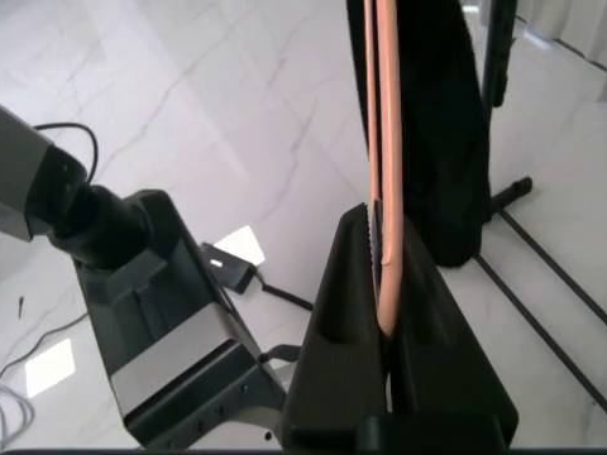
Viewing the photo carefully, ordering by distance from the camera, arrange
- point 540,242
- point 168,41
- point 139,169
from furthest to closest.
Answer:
point 168,41 > point 139,169 > point 540,242

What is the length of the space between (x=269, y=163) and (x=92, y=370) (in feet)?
2.763

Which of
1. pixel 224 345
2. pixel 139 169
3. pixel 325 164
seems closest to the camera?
pixel 224 345

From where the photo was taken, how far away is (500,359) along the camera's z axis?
0.946 meters

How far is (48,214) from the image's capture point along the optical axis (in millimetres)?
395

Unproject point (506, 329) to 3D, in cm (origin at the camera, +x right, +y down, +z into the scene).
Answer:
(50.3, 25.2, 97.2)

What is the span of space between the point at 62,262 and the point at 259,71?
1.051 meters

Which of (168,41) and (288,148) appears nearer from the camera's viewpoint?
(288,148)

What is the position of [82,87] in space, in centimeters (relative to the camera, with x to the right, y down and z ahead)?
(-109.8, -70.0, 212.9)

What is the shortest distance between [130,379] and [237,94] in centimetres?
148.7

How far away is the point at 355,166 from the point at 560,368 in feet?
2.701

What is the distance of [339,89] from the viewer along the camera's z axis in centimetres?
156.4

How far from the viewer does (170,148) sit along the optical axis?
66.48 inches

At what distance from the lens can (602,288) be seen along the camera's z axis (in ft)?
3.085

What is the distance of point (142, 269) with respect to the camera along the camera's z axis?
0.491 m

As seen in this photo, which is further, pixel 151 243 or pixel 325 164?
pixel 325 164

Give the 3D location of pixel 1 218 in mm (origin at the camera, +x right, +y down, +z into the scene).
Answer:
(-262, -8, 377)

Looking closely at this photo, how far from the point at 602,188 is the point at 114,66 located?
86.27 inches

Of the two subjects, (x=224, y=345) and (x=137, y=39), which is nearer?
(x=224, y=345)

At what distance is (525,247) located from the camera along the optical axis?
1.051 meters

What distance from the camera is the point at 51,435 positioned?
1.138 metres

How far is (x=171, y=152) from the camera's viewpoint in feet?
5.495

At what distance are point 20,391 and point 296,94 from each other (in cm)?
132.8
